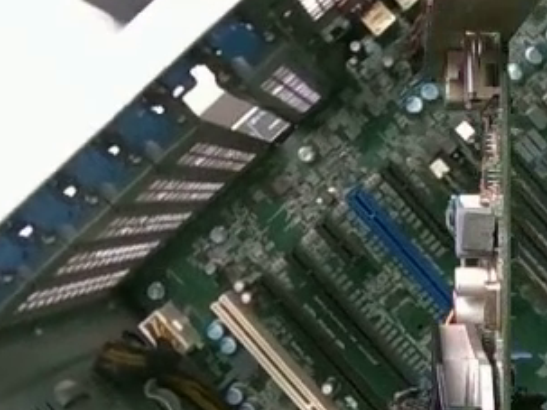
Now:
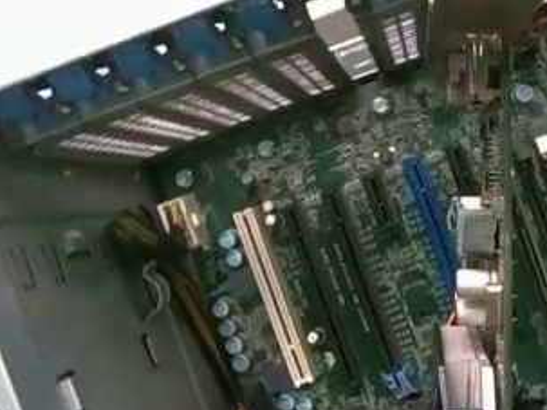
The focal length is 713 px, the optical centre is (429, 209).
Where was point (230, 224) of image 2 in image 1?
[212, 316]
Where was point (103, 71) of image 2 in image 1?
[27, 231]
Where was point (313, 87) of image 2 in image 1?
[235, 164]
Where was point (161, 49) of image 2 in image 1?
[70, 191]
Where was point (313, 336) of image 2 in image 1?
[327, 388]
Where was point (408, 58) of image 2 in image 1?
[312, 103]
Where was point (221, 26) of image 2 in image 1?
[114, 149]
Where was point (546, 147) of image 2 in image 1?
[467, 132]
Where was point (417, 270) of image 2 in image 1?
[399, 289]
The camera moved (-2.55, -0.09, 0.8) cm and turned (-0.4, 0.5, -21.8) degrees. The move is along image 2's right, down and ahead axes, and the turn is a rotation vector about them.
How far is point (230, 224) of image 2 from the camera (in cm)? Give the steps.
In image 1: (212, 316)
Lens distortion: small
Without the rotation = (212, 316) rotated by (0.4, -0.5, 21.8) degrees = (182, 222)
Shift in x = 182 - 230 = -48 px
Pixels from centre = 182 - 429 = -247 px
Depth = (focal length × move right - pixels from centre × move ahead) / shift = (713 × (-2.55) - (-247) × 0.8) / (-48) = (-1818.15 - (-197.6)) / (-48) = -1620.55 / (-48) = 33.8 cm
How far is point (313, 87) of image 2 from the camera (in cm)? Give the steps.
In image 1: (235, 164)
Lens distortion: small
Without the rotation = (235, 164) rotated by (0.4, -0.5, 21.8) degrees = (260, 89)
Shift in x = 260 - 313 = -53 px
Pixels from centre = 260 - 429 = -169 px
Depth = (focal length × move right - pixels from centre × move ahead) / shift = (713 × (-2.55) - (-169) × 0.8) / (-53) = (-1818.15 - (-135.2)) / (-53) = -1682.95 / (-53) = 31.8 cm
